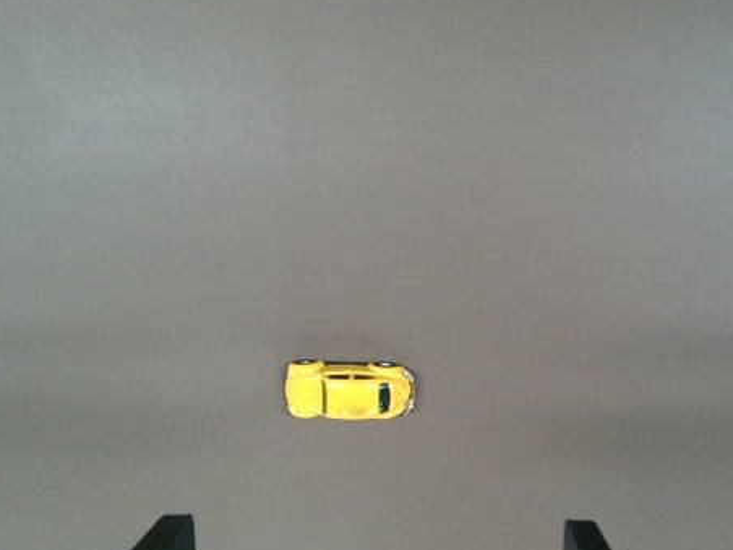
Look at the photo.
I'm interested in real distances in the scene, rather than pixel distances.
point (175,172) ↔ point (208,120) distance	0.05 metres
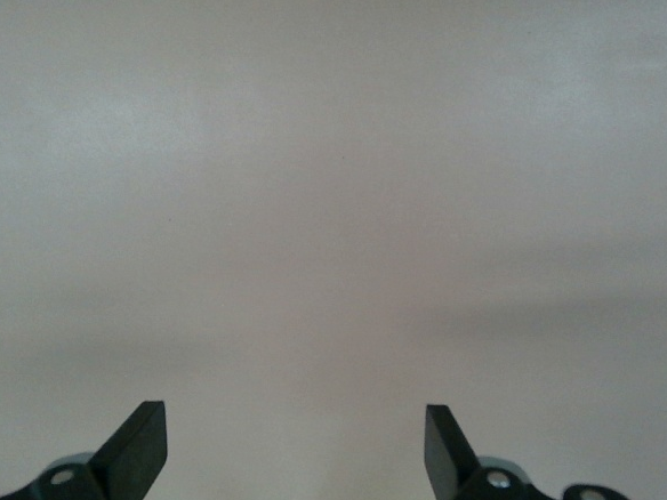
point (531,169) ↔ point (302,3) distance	0.32 metres
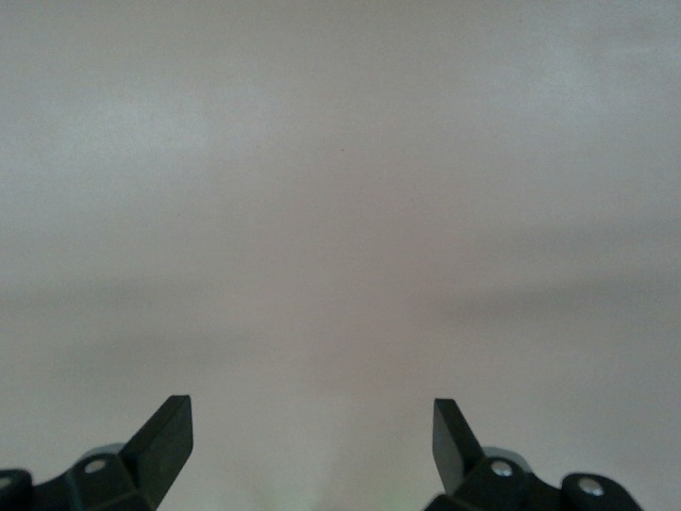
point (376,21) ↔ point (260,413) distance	0.53 metres
